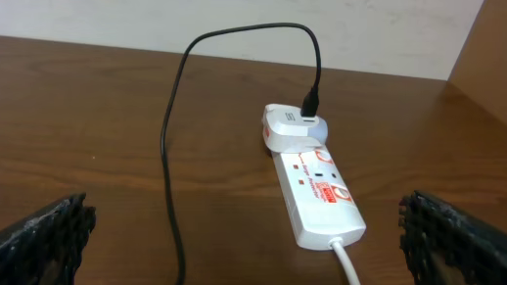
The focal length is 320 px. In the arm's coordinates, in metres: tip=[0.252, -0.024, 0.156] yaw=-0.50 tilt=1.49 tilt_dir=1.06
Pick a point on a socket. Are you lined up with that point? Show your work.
Socket: at (321, 192)
Where the gripper would land if lowered straight down: below the picture
Gap right in the picture ~ 0.093 m
Gap up in the picture ~ 0.159 m
Picture right, in the arm's axes = (cos(yaw), sin(yaw)) = (cos(-0.50), sin(-0.50)) = (0.878, -0.479)
Picture up, in the arm's axes = (-sin(yaw), cos(yaw)) = (0.479, 0.878)
Move = gap right * picture right + gap up * picture up = 0.093 * (0.878, -0.479) + 0.159 * (0.479, 0.878) = (0.158, 0.095) m
New position = tip + move = (0.252, -0.024) + (0.158, 0.095) = (0.410, 0.071) m
Length of the move = sqrt(0.158**2 + 0.095**2) = 0.184 m
Lined up (within 0.02 m)? 0.184 >= 0.02, so no
